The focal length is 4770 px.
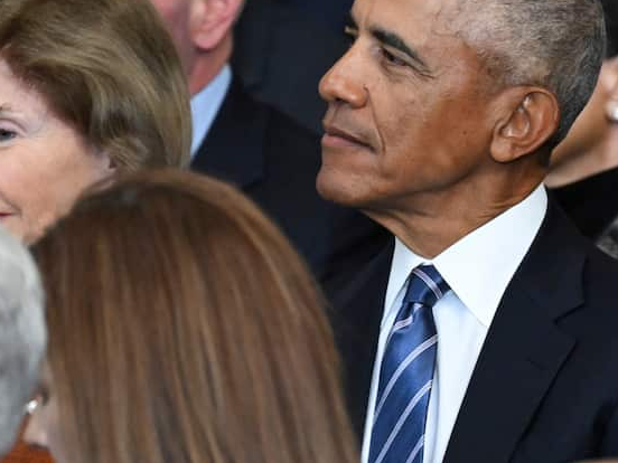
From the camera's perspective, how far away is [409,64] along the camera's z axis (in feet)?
23.3

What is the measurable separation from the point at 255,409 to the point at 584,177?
3.22 meters

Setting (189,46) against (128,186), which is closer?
(128,186)

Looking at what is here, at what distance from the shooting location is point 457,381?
6.89 m

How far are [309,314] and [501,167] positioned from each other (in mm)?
1934

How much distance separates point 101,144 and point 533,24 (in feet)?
2.19

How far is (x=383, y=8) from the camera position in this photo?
7.16m

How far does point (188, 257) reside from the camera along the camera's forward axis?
5.15 meters

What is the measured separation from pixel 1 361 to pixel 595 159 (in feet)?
11.7

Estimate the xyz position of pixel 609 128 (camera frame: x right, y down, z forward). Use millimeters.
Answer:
(518, -178, 8229)

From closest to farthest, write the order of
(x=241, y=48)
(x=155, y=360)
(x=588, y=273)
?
1. (x=155, y=360)
2. (x=588, y=273)
3. (x=241, y=48)

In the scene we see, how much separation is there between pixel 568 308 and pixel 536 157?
1.37 ft

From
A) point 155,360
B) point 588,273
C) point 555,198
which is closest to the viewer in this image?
point 155,360

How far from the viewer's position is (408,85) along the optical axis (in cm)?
710

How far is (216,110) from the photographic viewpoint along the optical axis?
8.69 metres

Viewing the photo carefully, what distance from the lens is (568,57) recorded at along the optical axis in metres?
7.14

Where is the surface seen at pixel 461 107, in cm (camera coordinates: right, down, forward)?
(23, -18, 708)

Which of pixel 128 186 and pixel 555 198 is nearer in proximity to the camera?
pixel 128 186

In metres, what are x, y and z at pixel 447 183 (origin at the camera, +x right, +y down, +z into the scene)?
(0.20, -0.07, 7.07)

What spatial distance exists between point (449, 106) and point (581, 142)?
46.5 inches

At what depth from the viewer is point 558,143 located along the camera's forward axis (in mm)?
7260

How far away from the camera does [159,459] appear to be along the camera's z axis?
5009mm

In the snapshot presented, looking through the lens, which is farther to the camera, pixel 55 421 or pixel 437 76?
pixel 437 76
